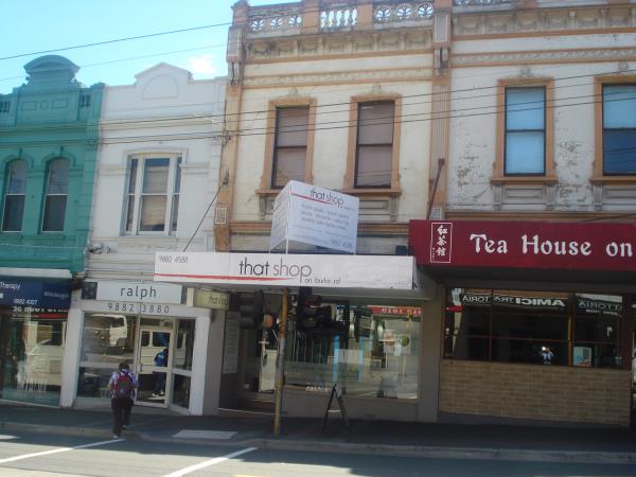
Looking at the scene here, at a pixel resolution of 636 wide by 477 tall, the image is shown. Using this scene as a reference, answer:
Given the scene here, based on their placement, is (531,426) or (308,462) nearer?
(308,462)

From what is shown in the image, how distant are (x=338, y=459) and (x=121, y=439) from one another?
182 inches

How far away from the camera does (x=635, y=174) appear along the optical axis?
1366 centimetres

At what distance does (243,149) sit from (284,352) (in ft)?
16.2

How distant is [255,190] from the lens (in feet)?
51.5

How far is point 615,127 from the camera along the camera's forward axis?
13977 millimetres

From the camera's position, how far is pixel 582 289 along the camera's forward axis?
552 inches

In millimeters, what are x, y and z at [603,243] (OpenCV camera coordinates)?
(4724, 79, 11281)

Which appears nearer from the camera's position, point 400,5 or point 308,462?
point 308,462

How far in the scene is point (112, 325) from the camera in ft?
55.4

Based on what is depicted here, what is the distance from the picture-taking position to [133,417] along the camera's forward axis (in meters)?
15.5

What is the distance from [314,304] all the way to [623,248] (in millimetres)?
5507

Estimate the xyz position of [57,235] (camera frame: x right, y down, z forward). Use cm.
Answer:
(-658, -7, 1725)

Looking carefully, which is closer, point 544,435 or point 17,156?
point 544,435

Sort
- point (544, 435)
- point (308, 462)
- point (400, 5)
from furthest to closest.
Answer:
point (400, 5) → point (544, 435) → point (308, 462)

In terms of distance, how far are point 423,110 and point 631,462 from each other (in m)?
8.03

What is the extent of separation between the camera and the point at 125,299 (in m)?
16.3

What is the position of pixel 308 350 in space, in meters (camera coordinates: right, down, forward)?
(-0.21, 2.56, 15.62)

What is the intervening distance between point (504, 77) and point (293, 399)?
843 cm

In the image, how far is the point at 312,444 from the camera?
1204 cm

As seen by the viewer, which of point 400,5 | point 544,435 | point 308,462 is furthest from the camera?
point 400,5

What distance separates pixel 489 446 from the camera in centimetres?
1137

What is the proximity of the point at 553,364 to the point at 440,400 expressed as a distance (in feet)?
7.98
